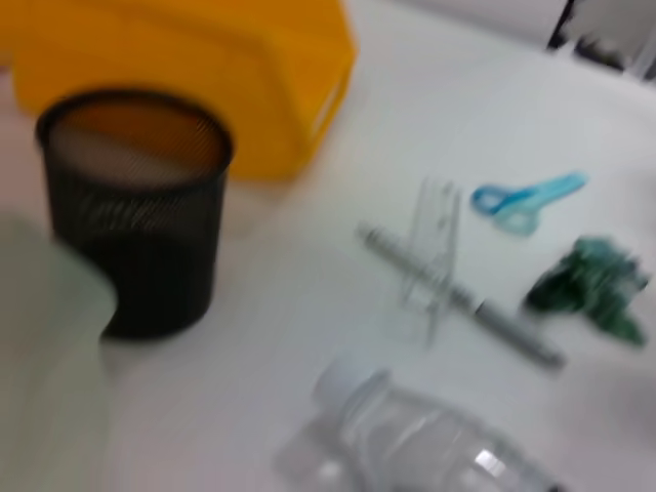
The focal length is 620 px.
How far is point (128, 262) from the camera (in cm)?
27.8
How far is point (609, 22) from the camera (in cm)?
240.0
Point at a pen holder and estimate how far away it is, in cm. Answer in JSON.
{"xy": [132, 206], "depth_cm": 25.6}
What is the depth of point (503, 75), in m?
0.66
